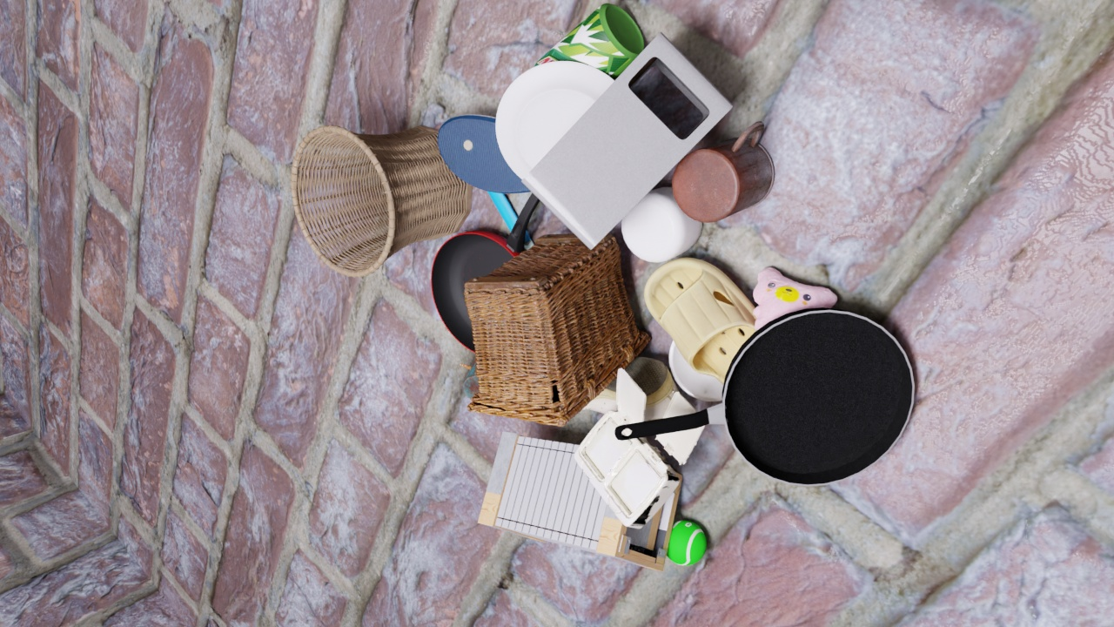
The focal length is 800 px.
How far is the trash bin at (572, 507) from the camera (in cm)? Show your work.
Edge pixels: (490, 476), (674, 522)
True size ≈ 28.4 cm
Apparent size = √((674 - 490)² + (522 - 476)²) = 190 px
Distance = focal length × true size / apparent size = 800 × 28.4 / 190 = 119.6 cm
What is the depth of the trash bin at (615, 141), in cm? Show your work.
Edge pixels: (696, 69), (554, 213)
True size ≈ 24.5 cm
Apparent size = √((696 - 554)² + (213 - 69)²) = 202 px
Distance = focal length × true size / apparent size = 800 × 24.5 / 202 = 97.0 cm
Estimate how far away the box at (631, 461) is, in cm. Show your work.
Edge pixels: (679, 395), (615, 518)
True size ≈ 18.2 cm
Apparent size = √((679 - 615)² + (518 - 395)²) = 139 px
Distance = focal length × true size / apparent size = 800 × 18.2 / 139 = 104.7 cm
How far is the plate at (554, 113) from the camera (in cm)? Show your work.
Edge pixels: (596, 68), (507, 165)
True size ≈ 17.2 cm
Apparent size = √((596 - 507)² + (165 - 68)²) = 132 px
Distance = focal length × true size / apparent size = 800 × 17.2 / 132 = 104.2 cm
